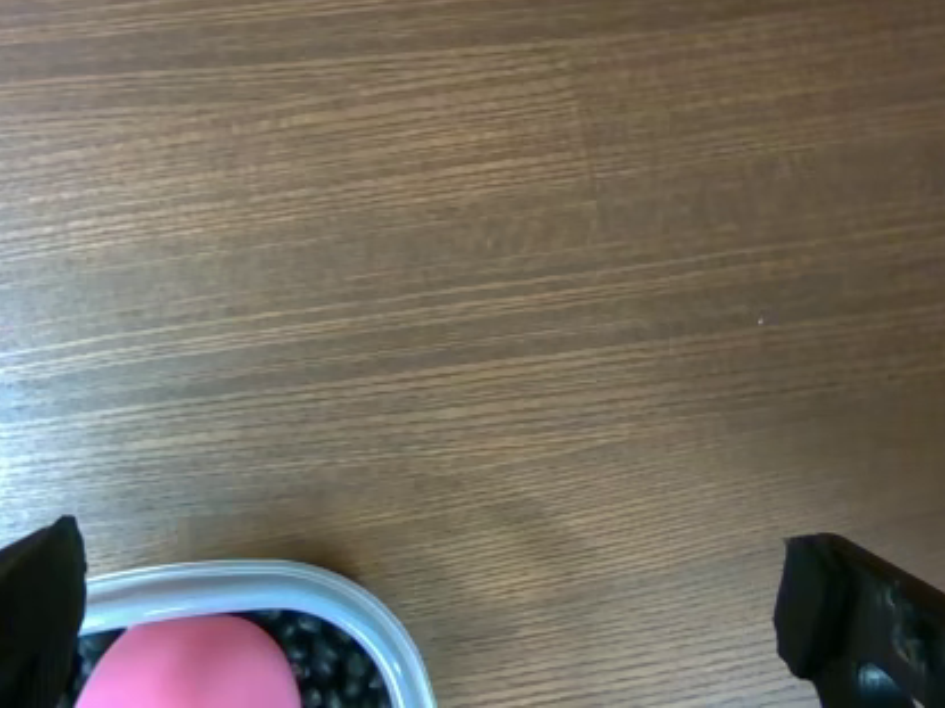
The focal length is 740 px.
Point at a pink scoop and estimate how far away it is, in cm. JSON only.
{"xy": [194, 661], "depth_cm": 20.1}
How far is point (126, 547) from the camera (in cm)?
26.6
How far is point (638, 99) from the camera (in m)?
0.283
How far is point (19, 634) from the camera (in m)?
0.080
